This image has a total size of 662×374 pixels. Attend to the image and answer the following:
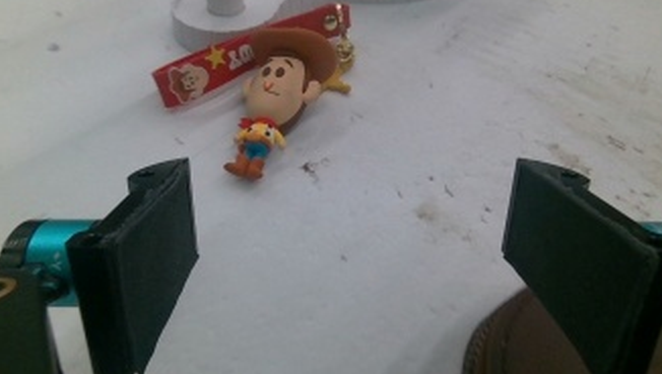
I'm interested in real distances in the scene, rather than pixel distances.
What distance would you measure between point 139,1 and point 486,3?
222mm

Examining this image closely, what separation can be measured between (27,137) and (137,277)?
15.1cm

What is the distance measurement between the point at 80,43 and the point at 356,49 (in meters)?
0.15

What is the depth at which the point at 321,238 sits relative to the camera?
163mm

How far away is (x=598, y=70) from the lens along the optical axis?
0.833 ft

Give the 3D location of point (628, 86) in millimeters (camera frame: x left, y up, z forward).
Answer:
(-162, 55, 246)

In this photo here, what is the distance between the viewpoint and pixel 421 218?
173 mm

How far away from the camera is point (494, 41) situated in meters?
0.26

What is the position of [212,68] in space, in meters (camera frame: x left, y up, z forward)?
(0.054, 0.054, 0.198)

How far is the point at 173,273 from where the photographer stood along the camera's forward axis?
8.7cm

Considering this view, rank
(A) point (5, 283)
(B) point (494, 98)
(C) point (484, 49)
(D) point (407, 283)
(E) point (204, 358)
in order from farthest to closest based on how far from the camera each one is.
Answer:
(C) point (484, 49) → (B) point (494, 98) → (D) point (407, 283) → (E) point (204, 358) → (A) point (5, 283)

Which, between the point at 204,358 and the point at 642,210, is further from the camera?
the point at 642,210

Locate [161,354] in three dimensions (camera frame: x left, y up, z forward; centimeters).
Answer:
(5.1, -5.1, 13.1)

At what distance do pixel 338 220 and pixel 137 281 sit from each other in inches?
4.06

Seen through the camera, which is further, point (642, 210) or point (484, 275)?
point (642, 210)

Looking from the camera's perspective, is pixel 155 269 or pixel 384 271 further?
pixel 384 271

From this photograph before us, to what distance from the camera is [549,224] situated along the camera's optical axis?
0.296 ft

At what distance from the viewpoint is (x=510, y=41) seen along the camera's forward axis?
0.868 feet

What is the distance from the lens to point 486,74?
0.788 feet

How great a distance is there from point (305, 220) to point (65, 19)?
0.19 m

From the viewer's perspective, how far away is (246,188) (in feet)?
0.57

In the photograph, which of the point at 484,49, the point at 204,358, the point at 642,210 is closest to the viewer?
the point at 204,358

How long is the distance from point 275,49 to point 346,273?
0.10 meters
